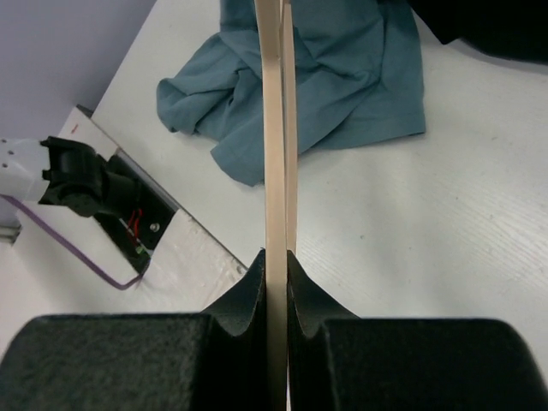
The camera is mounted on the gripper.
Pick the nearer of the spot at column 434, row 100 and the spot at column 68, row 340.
the spot at column 68, row 340
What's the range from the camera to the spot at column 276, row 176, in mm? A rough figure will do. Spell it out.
one hundred ten millimetres
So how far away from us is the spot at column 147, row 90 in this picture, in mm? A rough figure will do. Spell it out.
five hundred ninety-eight millimetres
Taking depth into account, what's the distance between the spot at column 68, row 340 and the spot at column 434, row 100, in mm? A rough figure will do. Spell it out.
three hundred ninety-eight millimetres
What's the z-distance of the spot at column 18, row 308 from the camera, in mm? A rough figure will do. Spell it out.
six hundred forty-nine millimetres
